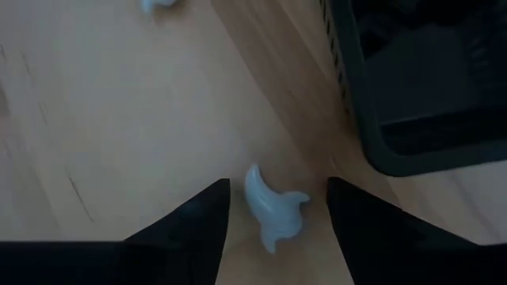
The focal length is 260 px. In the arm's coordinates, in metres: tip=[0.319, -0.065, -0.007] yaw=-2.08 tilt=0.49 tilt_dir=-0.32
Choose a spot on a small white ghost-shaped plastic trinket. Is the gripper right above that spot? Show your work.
Small white ghost-shaped plastic trinket: at (273, 207)
Going straight down, the gripper lands at: (279, 186)
Error right in the picture: about -0.003 m
Error up in the picture: about -0.009 m
Picture right, in the arm's axes = (cos(yaw), sin(yaw)) = (cos(-2.08), sin(-2.08)) = (-0.487, -0.873)
Picture up, in the arm's axes = (-sin(yaw), cos(yaw)) = (0.873, -0.487)
Move = error right * picture right + error up * picture up = -0.003 * (-0.487, -0.873) + (-0.009) * (0.873, -0.487) = (-0.006, 0.007) m
Goal = tip + move = (0.319, -0.065) + (-0.006, 0.007) = (0.313, -0.058) m
Distance to move = sqrt((-0.006)^2 + 0.007^2) = 0.009 m
Lined up (within 0.02 m)? 0.009 < 0.02, so yes
